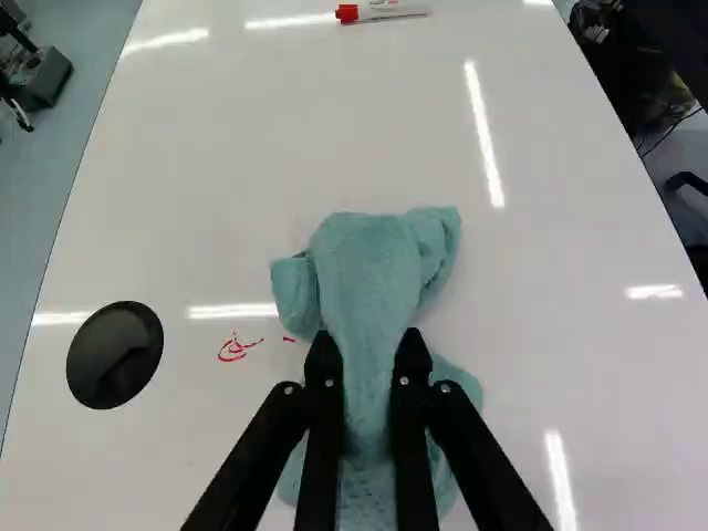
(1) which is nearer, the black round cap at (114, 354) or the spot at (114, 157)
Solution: the black round cap at (114, 354)
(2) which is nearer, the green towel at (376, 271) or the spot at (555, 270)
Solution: the green towel at (376, 271)
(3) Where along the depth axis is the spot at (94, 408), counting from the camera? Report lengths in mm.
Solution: about 207mm
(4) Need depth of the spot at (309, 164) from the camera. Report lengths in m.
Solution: about 0.272m
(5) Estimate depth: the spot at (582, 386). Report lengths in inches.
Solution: about 7.7in
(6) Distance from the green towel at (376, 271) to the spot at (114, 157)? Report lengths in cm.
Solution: about 35.6cm
